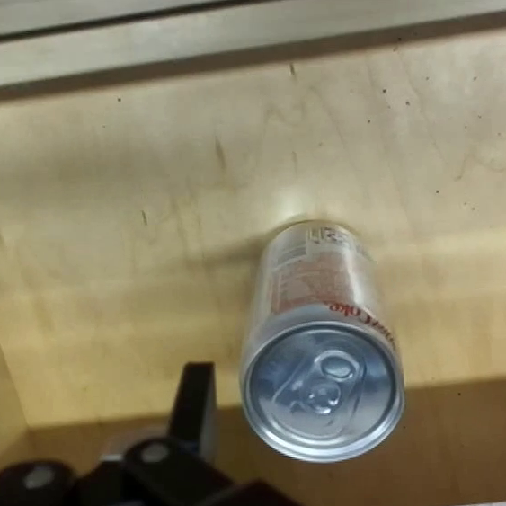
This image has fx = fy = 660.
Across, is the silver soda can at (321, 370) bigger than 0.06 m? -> No
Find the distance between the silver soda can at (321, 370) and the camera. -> 21.4 cm
